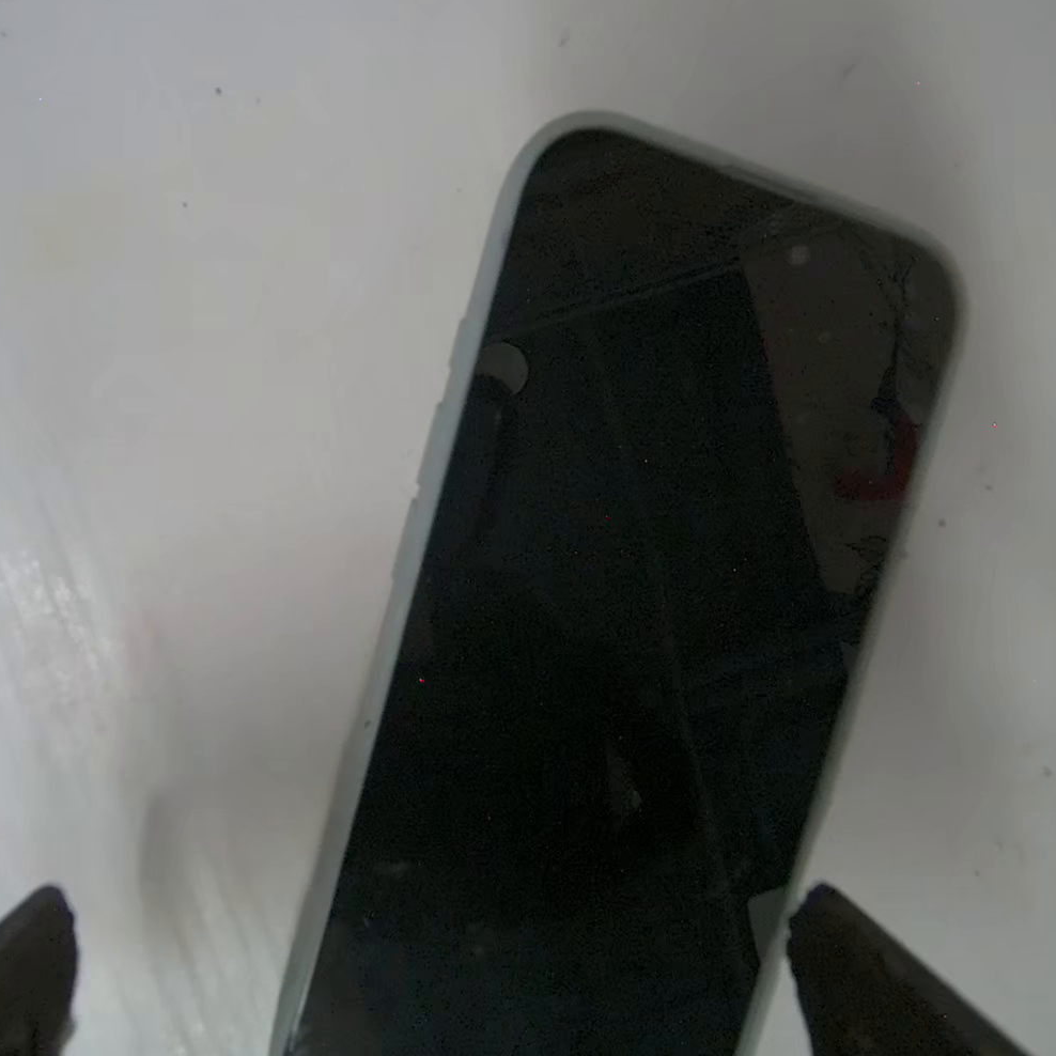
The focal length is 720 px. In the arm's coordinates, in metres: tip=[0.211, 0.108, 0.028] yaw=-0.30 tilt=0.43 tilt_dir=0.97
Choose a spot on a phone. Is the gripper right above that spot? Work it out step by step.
Phone: pixel (685, 412)
Spot straight below the gripper: (410, 871)
Gap right in the picture ~ 0.042 m
Gap up in the picture ~ 0.063 m
Picture right, in the arm's axes = (cos(yaw), sin(yaw)) = (cos(-0.30), sin(-0.30)) = (0.955, -0.296)
Picture up, in the arm's axes = (-sin(yaw), cos(yaw)) = (0.296, 0.955)
Move = gap right * picture right + gap up * picture up = 0.042 * (0.955, -0.296) + 0.063 * (0.296, 0.955) = (0.059, 0.048) m
Goal = tip + move = (0.211, 0.108) + (0.059, 0.048) = (0.270, 0.156) m
Length of the move = sqrt(0.059**2 + 0.048**2) = 0.076 m
Lined up (within 0.02 m)? 0.076 >= 0.02, so no
